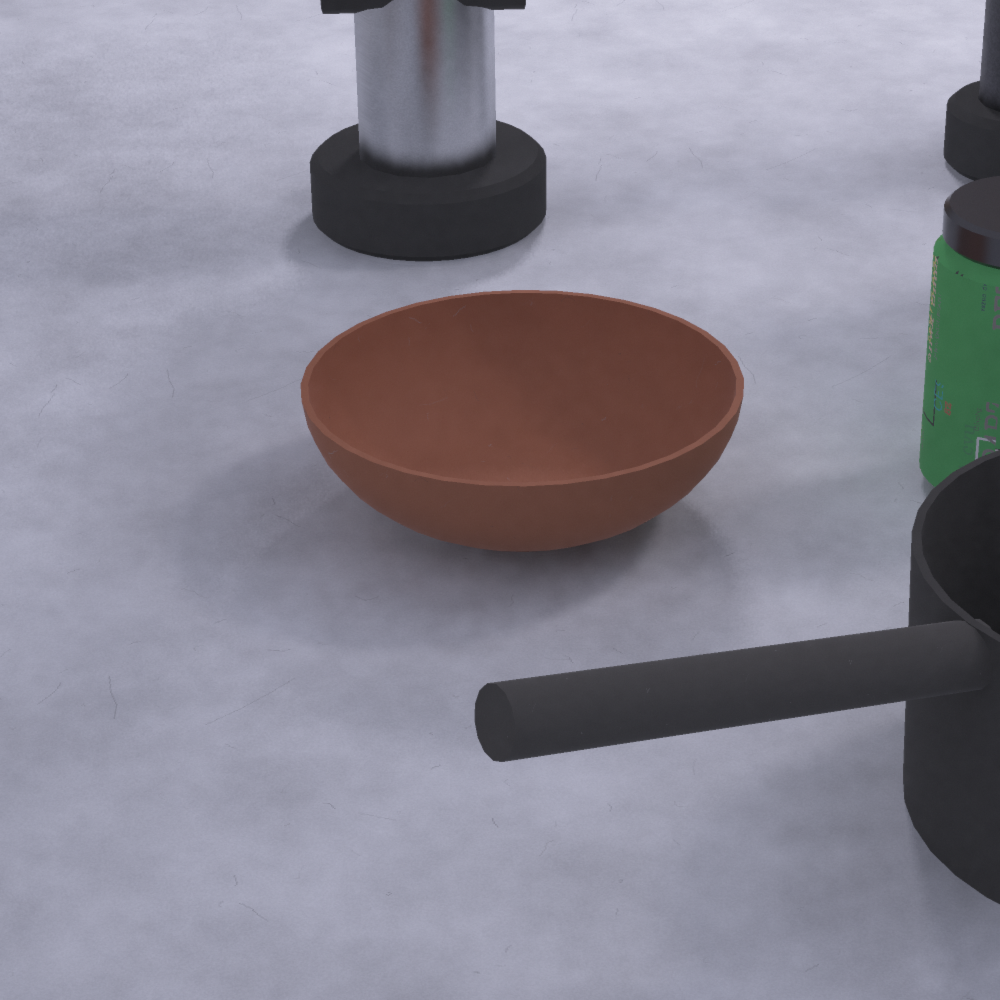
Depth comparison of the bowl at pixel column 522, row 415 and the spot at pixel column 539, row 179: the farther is the spot at pixel column 539, row 179.
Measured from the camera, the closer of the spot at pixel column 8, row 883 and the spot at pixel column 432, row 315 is the spot at pixel column 8, row 883.
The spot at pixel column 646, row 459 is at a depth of 110 cm.
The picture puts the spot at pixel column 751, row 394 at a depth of 117 cm.
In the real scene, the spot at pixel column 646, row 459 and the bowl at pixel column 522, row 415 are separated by 6 cm, point to point.
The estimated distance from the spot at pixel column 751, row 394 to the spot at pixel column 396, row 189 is 22 cm.
